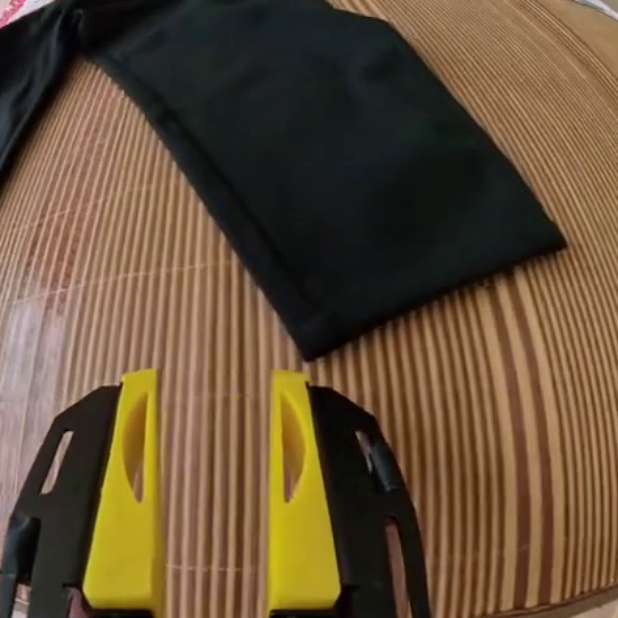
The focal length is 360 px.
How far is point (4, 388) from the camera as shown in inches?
8.57

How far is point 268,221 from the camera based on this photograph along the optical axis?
27.0cm

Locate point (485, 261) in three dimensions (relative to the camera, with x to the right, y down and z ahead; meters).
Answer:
(0.125, -0.036, 0.254)

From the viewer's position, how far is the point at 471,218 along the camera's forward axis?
10.62 inches

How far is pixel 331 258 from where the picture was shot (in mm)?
255

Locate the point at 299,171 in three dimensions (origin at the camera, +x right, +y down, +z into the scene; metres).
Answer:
(-0.003, -0.109, 0.291)

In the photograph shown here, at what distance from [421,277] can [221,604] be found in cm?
23.7

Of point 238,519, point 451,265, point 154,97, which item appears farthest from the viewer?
point 154,97

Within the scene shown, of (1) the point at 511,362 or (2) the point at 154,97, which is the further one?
(2) the point at 154,97

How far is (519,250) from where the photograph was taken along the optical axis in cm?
25.9

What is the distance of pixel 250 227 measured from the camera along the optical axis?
10.49 inches

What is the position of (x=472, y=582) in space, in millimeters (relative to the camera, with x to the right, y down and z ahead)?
(106, 146, 168)

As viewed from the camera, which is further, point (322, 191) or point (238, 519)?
point (322, 191)

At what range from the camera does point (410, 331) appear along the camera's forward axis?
0.768 ft

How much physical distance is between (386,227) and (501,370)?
12.1 cm

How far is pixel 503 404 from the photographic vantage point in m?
0.214

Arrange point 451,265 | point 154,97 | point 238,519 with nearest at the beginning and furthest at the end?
1. point 238,519
2. point 451,265
3. point 154,97

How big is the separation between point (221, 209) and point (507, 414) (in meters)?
0.242

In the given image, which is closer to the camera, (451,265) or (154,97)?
(451,265)

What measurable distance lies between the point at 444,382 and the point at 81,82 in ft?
1.825

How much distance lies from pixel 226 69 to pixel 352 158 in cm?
20.1

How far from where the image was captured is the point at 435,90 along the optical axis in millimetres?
342

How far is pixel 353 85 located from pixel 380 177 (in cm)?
13.1
